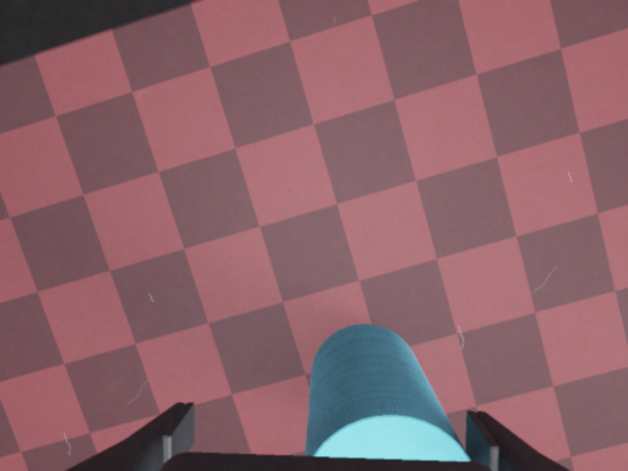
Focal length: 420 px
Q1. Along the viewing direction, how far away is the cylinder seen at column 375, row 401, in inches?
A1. 5.3 inches

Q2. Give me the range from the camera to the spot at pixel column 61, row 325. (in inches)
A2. 8.4 inches

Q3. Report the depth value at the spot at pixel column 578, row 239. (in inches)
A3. 8.0 inches

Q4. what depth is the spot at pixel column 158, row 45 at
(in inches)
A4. 7.8 inches

